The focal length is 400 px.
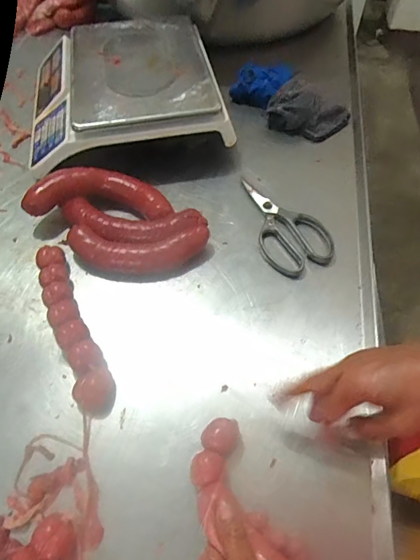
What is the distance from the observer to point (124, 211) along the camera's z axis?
60.3cm

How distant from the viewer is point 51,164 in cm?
62.5

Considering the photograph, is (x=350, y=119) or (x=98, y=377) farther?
(x=350, y=119)

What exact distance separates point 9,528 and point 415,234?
1.76 meters

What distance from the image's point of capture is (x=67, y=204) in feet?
1.93

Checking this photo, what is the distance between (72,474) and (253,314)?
0.28m

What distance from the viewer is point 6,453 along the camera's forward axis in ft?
1.39

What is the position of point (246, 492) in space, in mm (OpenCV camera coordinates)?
(37, 215, 403)

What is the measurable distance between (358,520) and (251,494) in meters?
0.11

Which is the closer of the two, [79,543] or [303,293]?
[79,543]

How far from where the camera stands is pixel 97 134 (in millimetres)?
596

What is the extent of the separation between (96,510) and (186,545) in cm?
9.5

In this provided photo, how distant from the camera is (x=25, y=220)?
0.60 meters

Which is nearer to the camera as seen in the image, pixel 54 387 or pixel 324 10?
pixel 54 387

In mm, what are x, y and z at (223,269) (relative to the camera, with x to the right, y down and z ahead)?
(19, -14, 554)

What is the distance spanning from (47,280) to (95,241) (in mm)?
80

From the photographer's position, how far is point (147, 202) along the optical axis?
0.58 m

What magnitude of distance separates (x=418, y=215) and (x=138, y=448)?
1.73 m

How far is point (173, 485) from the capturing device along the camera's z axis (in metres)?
0.42

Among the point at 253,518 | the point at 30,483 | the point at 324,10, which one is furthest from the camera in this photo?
the point at 324,10

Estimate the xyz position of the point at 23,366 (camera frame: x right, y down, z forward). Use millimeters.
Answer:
(-225, 104, 479)

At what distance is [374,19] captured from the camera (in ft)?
7.46

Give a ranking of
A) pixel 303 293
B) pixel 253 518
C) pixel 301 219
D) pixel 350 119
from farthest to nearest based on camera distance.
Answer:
1. pixel 350 119
2. pixel 301 219
3. pixel 303 293
4. pixel 253 518
